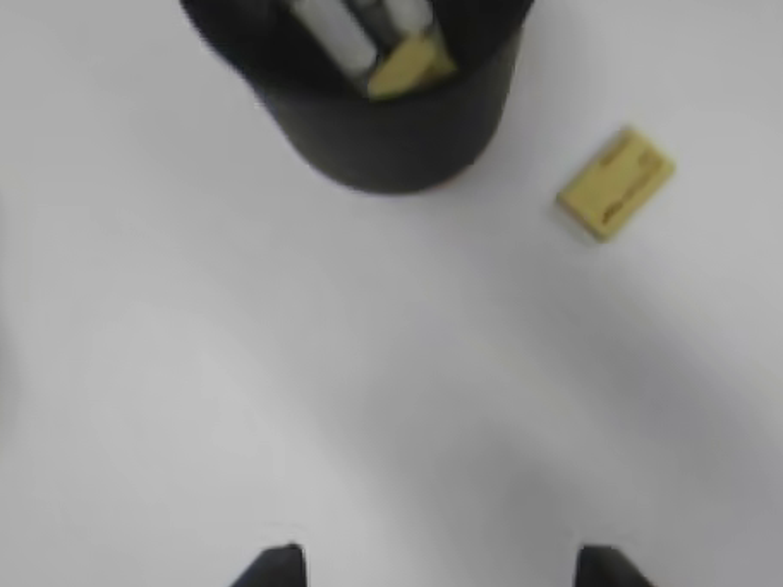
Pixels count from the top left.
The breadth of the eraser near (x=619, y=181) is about 2.1 centimeters.
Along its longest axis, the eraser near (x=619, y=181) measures 3.3 centimeters.
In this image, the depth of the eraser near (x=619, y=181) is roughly 26.9 centimeters.
